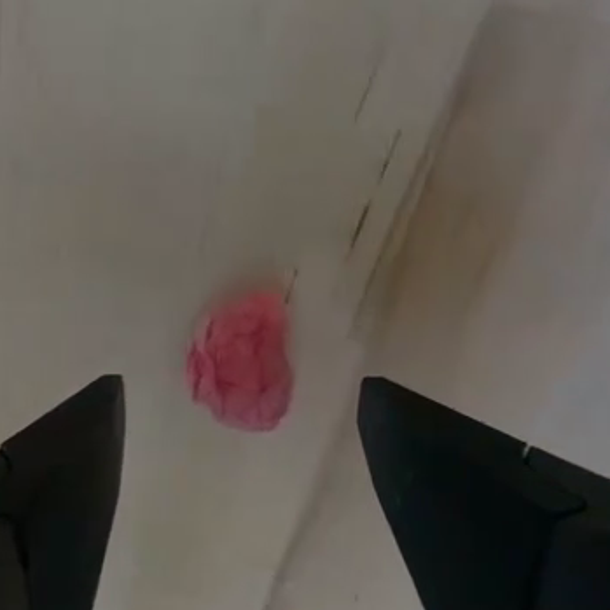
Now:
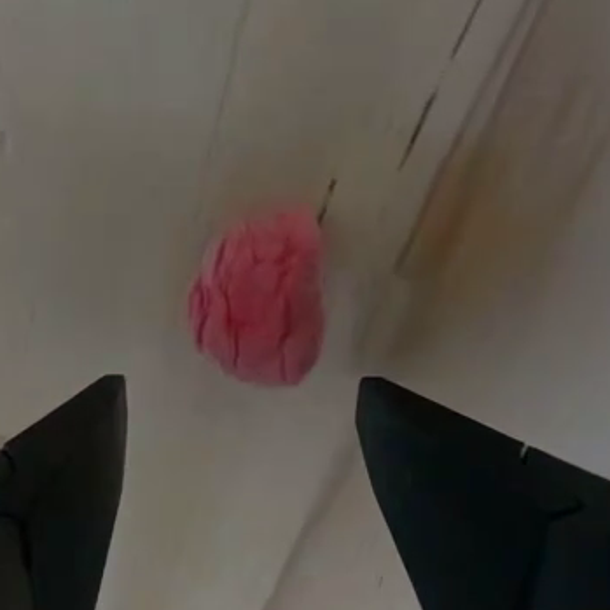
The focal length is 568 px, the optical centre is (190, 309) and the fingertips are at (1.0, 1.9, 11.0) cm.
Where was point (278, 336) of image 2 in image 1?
[256, 391]
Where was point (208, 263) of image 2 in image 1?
[200, 335]
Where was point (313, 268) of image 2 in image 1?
[282, 339]
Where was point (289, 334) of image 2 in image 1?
[265, 390]
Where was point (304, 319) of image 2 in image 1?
[276, 378]
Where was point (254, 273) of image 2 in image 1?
[236, 344]
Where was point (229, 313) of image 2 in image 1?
[218, 375]
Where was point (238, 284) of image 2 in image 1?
[224, 352]
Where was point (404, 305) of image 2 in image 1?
[358, 360]
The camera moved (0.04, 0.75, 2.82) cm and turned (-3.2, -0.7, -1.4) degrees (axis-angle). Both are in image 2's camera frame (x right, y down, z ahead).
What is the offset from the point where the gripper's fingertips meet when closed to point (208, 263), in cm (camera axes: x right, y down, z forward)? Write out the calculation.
Match in image 1: (200, 335)
Lens distortion: small
Corrected for the turn = (200, 335) rotated by (3.2, 0.7, 1.4) degrees = (207, 304)
Shift in y = 304 − 263 = 41 px
Pixels from centre = 304 − 309 = -5 px
Depth = (focal length × move down − pixels from centre × move ahead) ÷ shift = (568 × 0.75 − (-5) × 2.82) ÷ 41 = (426 − (-14.1)) ÷ 41 = 440.1 ÷ 41 = 10.7 cm
Right of the camera = (x − centre x) × depth ÷ focal length = (208 − 190) × 10.7 ÷ 568 = 0.3 cm
Down from the camera = (y − centre y) × depth ÷ focal length = (263 − 309) × 10.7 ÷ 568 = -0.9 cm
From the fingertips = (right, down, depth) − fingertips = (0.3, -0.9, 10.7) − (1.0, 1.9, 11.0) = (-0.7, -2.8, -0.3) cm
Between the fingers? no
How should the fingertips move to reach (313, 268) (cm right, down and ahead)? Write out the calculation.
Match in image 1: (282, 339)
Lens distortion: small
Corrected for the turn = (282, 339) rotated by (3.2, 0.7, 1.4) degrees = (289, 310)
Shift in y = 310 − 268 = 42 px
Pixels from centre = 310 − 309 = 1 px
Depth = (focal length × move down − pixels from centre × move ahead) ÷ shift = (568 × 0.75 − 1 × 2.82) ÷ 42 = (426 − 2.82) ÷ 42 = 423.18 ÷ 42 = 10.1 cm
Right of the camera = (x − centre x) × depth ÷ focal length = (313 − 190) × 10.1 ÷ 568 = 2.2 cm
Down from the camera = (y − centre y) × depth ÷ focal length = (268 − 309) × 10.1 ÷ 568 = -0.7 cm
From the fingertips = (right, down, depth) − fingertips = (2.2, -0.7, 10.1) − (1.0, 1.9, 11.0) = (1.2, -2.6, -0.9) cm
Between the fingers? no
